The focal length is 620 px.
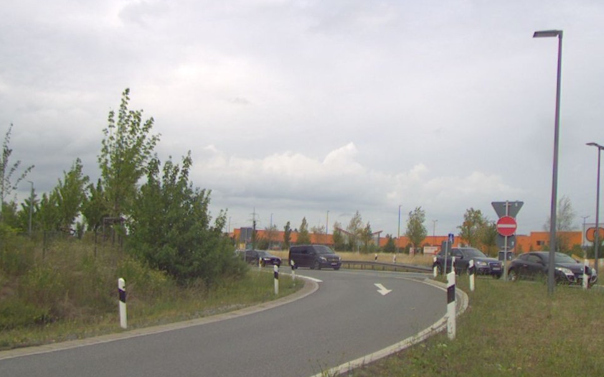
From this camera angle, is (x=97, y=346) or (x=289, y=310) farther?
(x=289, y=310)

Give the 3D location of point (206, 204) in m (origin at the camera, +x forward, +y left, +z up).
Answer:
(25.30, 3.97, -0.63)

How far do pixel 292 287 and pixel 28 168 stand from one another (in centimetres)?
1666

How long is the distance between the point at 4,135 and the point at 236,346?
26.2 m

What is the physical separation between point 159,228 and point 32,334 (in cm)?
1215

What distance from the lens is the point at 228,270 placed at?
24.8 meters

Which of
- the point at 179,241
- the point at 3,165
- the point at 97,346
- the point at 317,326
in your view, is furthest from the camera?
the point at 3,165

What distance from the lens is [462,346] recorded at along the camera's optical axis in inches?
340

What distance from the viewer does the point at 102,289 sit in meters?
16.6

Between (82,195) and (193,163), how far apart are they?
18.7 m

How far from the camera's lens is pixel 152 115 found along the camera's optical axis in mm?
24203

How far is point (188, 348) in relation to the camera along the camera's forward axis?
9.26 m

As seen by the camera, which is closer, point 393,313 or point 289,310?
point 393,313

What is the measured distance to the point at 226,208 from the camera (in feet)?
80.5

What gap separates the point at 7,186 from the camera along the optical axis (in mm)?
30426

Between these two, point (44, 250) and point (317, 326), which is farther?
point (44, 250)

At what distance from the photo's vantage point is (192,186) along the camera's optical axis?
2434cm

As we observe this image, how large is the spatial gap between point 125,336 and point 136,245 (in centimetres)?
1242

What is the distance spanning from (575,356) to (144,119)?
1950 cm

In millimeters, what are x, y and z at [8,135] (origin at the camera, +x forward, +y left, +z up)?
(30861, 15174, 2651)

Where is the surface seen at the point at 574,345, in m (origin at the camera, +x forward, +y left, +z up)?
(8.80, -3.73, -2.10)

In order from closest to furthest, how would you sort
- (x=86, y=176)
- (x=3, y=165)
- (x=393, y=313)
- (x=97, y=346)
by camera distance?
(x=97, y=346) → (x=393, y=313) → (x=3, y=165) → (x=86, y=176)

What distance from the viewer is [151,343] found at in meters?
9.82
